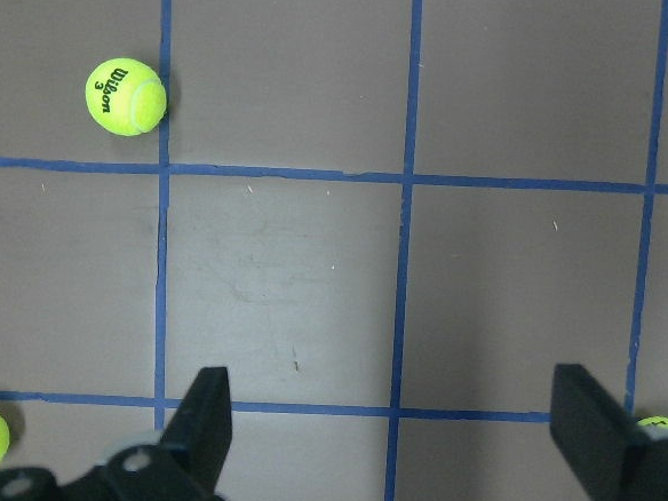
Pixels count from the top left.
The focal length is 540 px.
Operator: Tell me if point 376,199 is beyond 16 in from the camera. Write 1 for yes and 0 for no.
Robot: 1
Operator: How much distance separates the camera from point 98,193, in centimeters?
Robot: I'd estimate 53.3 cm.
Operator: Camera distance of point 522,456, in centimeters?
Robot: Looks like 54.5 cm.
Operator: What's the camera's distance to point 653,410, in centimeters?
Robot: Maybe 53.7 cm.
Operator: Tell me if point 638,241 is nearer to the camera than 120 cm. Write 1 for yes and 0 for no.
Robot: 1
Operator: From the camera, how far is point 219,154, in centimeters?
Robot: It's about 52.6 cm away.
